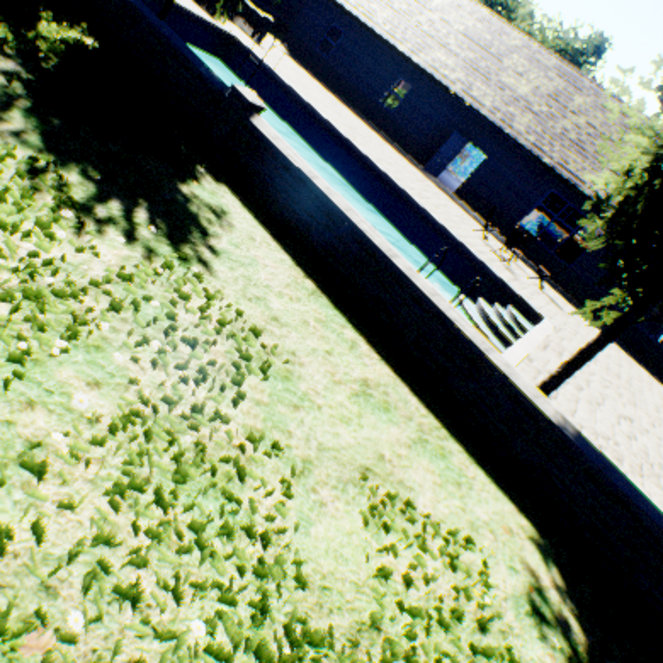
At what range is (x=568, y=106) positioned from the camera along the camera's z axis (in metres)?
26.2

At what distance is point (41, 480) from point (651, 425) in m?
14.7

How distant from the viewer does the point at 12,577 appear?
2.25m

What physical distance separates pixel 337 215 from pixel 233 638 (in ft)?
17.2

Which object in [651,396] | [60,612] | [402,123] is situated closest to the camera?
[60,612]

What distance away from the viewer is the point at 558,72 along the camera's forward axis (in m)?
27.4

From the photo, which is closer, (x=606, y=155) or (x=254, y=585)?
(x=254, y=585)

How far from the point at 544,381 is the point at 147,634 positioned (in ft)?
19.4

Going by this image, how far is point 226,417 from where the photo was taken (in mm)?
3883

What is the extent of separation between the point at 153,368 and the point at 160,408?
1.00 feet

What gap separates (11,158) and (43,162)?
1.08ft

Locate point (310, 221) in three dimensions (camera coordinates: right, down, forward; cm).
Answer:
(-31, -149, 721)

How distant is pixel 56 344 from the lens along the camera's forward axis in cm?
318

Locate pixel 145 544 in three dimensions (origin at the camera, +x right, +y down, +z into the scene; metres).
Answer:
(-0.95, 1.06, 2.79)

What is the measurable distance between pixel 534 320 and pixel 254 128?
11.1m

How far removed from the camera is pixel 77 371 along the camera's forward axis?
3200 mm

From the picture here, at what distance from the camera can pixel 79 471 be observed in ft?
9.11

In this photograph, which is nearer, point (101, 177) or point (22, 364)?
point (22, 364)

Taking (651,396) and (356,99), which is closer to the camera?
(651,396)

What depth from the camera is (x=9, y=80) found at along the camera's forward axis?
199 inches

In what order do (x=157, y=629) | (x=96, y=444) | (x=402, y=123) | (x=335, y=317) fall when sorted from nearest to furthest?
(x=157, y=629)
(x=96, y=444)
(x=335, y=317)
(x=402, y=123)

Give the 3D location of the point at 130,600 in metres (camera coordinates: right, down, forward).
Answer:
(-0.93, 1.22, 2.54)

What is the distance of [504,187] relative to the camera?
2513cm
